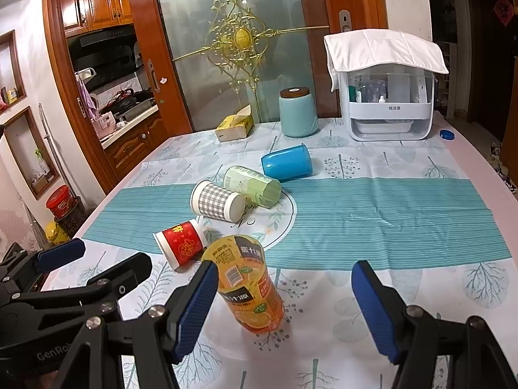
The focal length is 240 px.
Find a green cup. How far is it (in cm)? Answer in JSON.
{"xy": [251, 184], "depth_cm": 43.3}
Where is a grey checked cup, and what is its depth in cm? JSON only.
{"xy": [216, 200], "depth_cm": 40.7}
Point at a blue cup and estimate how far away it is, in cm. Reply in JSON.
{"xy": [287, 163], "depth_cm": 48.8}
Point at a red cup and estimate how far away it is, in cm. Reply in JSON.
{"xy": [180, 241], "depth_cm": 34.6}
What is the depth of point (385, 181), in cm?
46.3
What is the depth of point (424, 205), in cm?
39.0
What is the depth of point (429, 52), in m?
0.41
